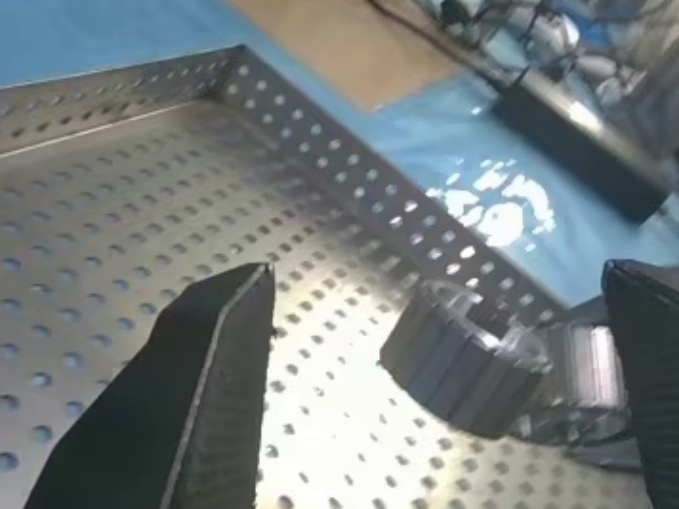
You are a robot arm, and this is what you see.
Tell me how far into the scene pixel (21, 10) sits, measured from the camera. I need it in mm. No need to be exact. 406 mm
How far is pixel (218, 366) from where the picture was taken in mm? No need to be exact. 78 mm
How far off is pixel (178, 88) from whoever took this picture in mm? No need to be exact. 412 mm
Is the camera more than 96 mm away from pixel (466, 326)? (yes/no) yes
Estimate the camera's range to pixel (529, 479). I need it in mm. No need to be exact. 348 mm
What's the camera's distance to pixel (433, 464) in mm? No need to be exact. 321 mm
